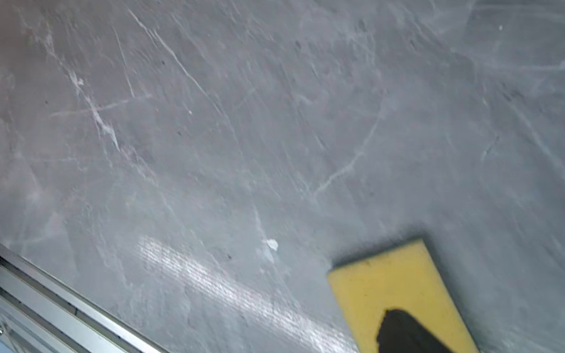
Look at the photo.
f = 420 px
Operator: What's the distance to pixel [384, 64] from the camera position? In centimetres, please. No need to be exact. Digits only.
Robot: 35
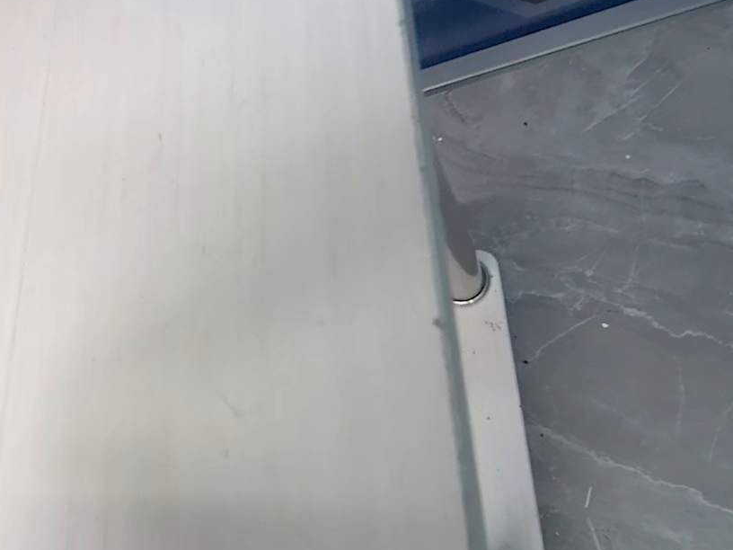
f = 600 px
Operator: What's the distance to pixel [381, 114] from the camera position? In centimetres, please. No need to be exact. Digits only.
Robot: 12
